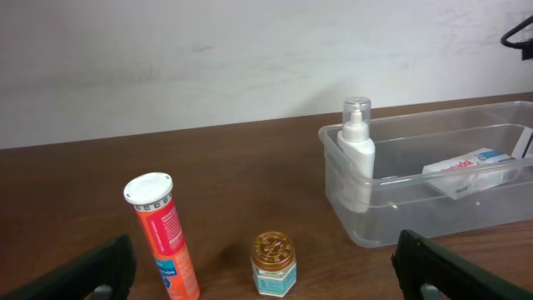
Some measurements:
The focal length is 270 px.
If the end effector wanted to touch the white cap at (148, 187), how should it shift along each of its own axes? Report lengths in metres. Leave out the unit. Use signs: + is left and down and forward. [0.086, 0.039, 0.094]
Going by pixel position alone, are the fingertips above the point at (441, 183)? no
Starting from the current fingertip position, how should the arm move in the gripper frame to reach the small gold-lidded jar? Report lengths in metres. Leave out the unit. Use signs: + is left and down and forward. [-0.006, 0.115, 0.112]
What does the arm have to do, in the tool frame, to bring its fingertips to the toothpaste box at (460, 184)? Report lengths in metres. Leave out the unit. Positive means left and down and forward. [-0.185, 0.069, 0.146]
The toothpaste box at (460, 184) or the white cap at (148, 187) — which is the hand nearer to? white cap
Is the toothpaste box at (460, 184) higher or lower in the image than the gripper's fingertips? higher
